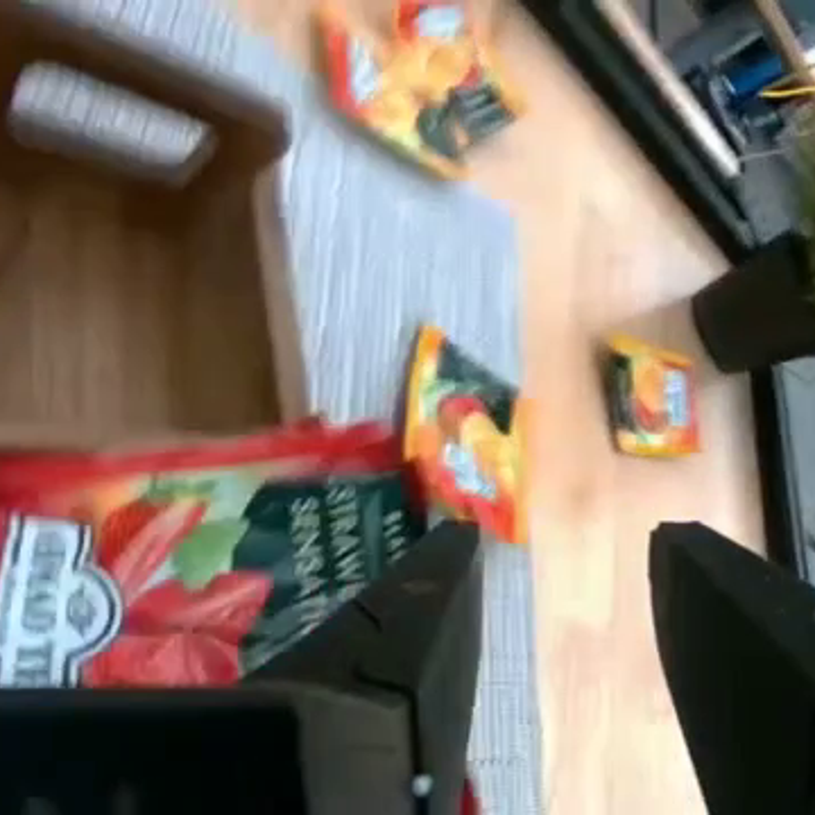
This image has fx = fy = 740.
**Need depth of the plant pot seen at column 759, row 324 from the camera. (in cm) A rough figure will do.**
47

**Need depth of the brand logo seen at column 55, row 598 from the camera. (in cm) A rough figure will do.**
11

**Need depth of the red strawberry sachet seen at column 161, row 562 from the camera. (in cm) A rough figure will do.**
12

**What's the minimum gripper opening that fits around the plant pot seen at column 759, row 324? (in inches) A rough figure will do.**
3

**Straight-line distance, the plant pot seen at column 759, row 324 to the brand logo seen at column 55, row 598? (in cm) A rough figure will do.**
44

